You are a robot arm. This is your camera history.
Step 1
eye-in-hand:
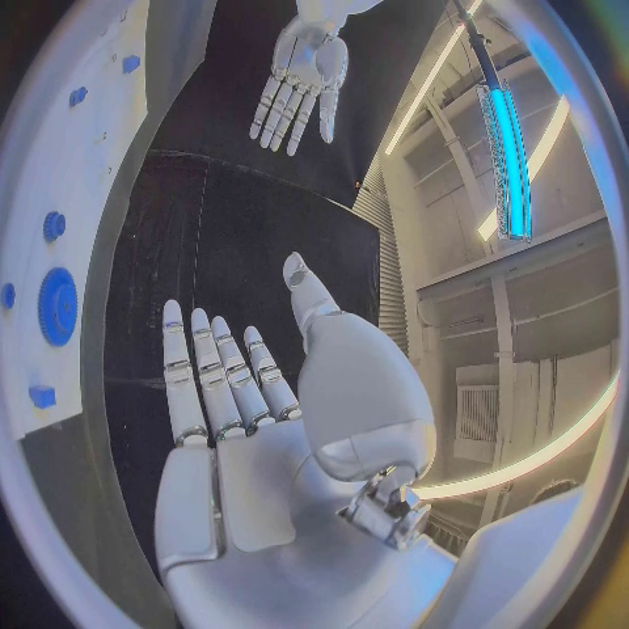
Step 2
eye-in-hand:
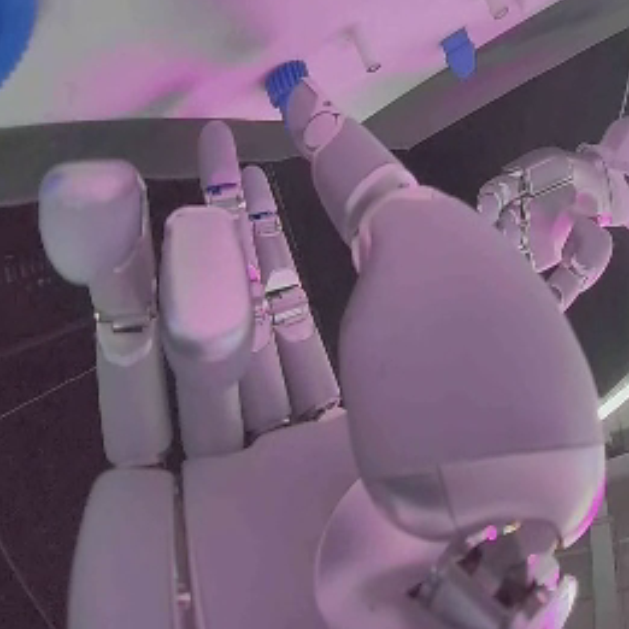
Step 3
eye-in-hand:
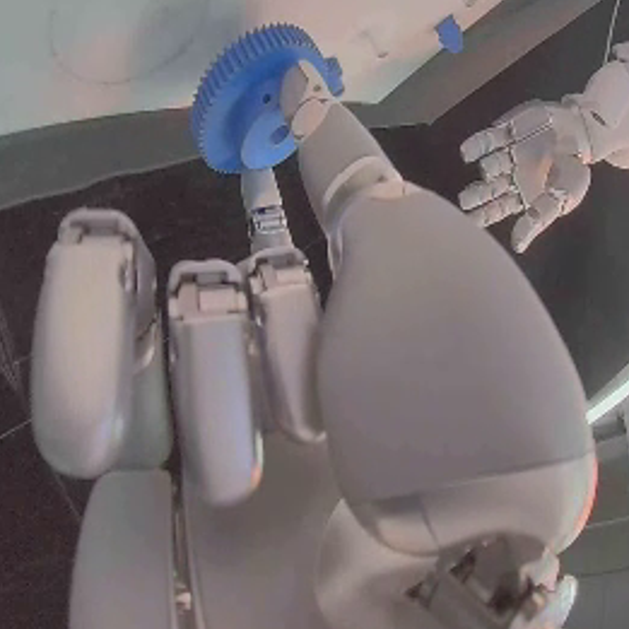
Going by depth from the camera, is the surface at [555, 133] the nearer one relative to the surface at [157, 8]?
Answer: No
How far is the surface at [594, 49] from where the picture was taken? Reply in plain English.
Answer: It's roughly 0.43m from the lens.
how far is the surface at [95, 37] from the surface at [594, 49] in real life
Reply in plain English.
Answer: Roughly 0.85m.
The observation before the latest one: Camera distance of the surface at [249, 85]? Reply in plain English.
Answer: Roughly 0.14m from the viewpoint.
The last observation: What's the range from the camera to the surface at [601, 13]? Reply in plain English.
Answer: Maybe 0.38m.
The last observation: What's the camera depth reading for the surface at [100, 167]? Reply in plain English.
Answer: The camera is 0.18m from the surface at [100, 167].
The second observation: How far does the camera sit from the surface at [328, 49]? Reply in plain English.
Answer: The surface at [328, 49] sits about 0.14m away.
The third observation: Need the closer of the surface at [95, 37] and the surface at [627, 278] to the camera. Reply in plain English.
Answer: Closer: the surface at [95, 37]
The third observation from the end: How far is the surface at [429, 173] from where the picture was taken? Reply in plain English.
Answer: Depth: 1.95m.
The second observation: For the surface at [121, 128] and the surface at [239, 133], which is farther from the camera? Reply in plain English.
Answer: The surface at [239, 133] is further away.
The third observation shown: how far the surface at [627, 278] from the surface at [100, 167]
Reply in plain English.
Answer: Straight line: 1.47m.
